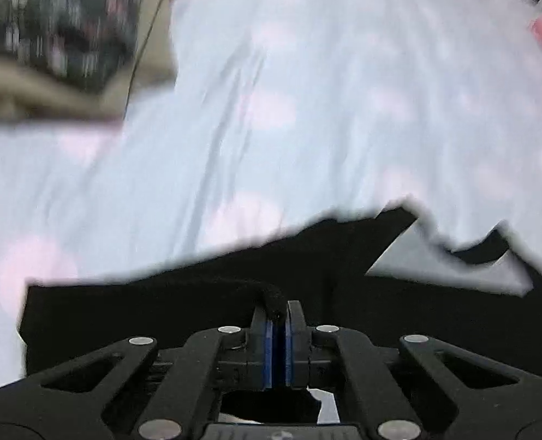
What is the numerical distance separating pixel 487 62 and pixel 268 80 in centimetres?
53.8

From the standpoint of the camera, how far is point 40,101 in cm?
32.1

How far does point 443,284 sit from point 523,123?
1.525 ft

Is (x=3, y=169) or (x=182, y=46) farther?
(x=182, y=46)

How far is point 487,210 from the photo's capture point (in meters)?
0.469

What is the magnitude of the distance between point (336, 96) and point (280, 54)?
3.70 inches

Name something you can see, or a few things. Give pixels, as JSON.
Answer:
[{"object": "black sleeve", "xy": [191, 303]}]

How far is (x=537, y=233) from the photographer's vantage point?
48.2 cm

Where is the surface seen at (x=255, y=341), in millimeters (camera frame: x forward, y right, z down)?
(105, -4, 33)

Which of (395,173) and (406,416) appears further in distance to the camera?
(395,173)

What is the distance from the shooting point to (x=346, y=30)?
0.585 m

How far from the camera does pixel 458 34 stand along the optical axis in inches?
28.92

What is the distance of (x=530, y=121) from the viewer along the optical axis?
641mm

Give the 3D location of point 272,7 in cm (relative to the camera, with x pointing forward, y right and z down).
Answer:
(55.9, 0.0, -32.5)

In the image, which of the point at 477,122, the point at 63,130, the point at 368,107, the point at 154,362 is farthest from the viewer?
the point at 477,122

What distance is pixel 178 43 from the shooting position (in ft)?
1.487

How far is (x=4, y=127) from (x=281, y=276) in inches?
11.92

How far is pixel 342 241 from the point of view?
0.357m
